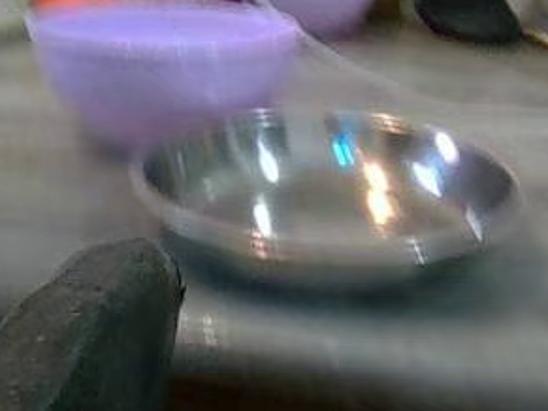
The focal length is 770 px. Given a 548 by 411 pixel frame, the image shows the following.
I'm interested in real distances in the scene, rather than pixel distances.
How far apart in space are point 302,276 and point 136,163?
0.295 ft

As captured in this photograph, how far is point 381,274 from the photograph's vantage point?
0.846 ft

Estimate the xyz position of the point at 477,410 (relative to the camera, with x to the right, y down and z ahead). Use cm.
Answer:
(6.3, 6.3, 22.8)

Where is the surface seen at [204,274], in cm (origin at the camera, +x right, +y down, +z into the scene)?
(-2.4, 2.5, 27.5)

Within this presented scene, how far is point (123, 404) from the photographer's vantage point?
0.079m

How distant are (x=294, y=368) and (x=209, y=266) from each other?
0.057 metres

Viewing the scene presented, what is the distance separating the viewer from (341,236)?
0.304 meters

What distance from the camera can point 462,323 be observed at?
0.810 ft

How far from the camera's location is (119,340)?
3.10 inches

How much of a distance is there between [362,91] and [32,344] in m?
0.496

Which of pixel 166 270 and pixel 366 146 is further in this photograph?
pixel 366 146

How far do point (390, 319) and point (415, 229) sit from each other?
68 millimetres

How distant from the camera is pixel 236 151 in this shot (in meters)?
0.355

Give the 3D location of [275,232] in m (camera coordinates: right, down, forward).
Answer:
(0.001, 0.011, 0.309)

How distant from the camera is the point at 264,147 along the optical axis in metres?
0.360

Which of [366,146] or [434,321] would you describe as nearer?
[434,321]

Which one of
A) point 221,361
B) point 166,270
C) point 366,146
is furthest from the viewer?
point 366,146

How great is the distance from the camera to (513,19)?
0.745m

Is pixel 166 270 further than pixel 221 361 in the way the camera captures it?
No

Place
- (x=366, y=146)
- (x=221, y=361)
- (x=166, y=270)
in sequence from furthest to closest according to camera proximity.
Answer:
(x=366, y=146) > (x=221, y=361) > (x=166, y=270)

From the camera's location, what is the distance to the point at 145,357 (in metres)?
0.088

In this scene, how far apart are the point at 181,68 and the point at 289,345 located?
158 millimetres

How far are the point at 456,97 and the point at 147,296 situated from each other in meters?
0.485
